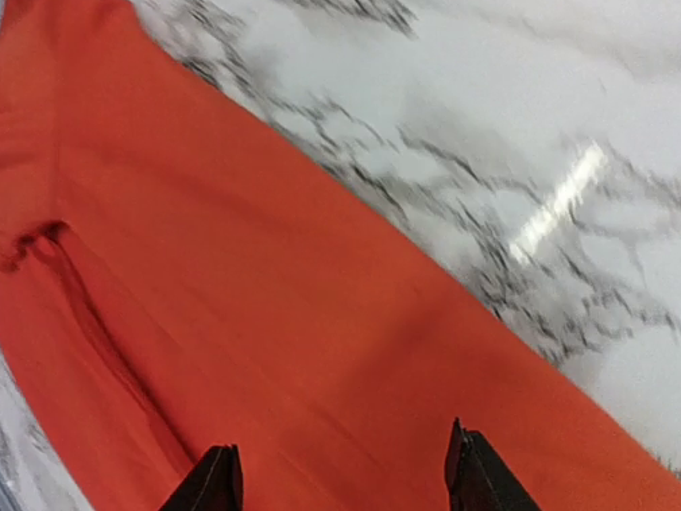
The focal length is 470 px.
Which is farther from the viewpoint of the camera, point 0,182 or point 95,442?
point 0,182

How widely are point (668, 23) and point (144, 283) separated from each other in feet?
0.84

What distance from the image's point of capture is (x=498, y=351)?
6.07 inches

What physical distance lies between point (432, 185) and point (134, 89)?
159 mm

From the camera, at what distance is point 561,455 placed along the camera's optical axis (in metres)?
0.14

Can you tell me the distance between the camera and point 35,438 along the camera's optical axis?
23.8 cm

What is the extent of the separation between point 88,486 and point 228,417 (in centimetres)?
11.6

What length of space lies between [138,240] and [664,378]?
0.748 feet

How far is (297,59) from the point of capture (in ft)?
0.62

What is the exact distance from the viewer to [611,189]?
14.6cm

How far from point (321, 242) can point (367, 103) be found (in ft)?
0.19

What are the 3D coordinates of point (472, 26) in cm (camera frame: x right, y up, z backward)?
(5.3, 9.0, -16.4)

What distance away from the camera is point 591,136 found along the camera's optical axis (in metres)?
0.15

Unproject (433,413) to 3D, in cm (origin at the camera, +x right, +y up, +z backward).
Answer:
(3.4, -5.7, -16.0)

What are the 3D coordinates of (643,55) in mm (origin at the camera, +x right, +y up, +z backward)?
(118, 75, -142)

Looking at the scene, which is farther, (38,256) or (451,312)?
(38,256)

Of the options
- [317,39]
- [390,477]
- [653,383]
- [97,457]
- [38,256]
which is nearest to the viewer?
[653,383]

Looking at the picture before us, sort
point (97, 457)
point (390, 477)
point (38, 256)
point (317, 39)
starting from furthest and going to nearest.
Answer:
point (38, 256) → point (97, 457) → point (317, 39) → point (390, 477)

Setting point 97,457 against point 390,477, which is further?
point 97,457

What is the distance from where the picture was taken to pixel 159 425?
0.20 metres

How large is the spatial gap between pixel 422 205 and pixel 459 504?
110 millimetres

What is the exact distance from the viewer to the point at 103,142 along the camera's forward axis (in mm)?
216

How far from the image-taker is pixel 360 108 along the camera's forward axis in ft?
0.58
